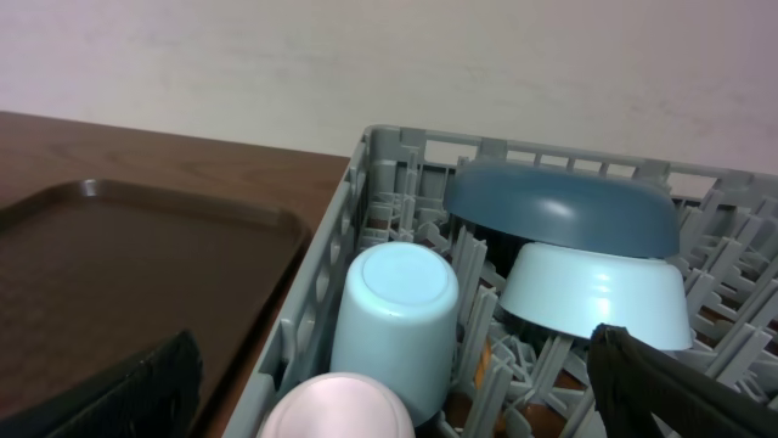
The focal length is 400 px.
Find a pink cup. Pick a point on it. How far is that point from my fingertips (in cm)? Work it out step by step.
Where the fingertips would meet: pixel (384, 361), depth ≈ 9.5 cm
Pink cup: pixel (340, 411), depth ≈ 14.1 cm
Forward = object depth − fingertip depth = 14.1 − 9.5 = 4.6 cm
Right of the fingertips ≈ -1.6 cm
Down from the fingertips ≈ 3.5 cm
Total distance = √(forward² + right² + down²) = √(4.6² + (-1.6)² + 3.5²) = 6.0 cm
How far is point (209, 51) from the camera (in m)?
0.575
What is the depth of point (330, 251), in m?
0.252
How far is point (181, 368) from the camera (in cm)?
8.7
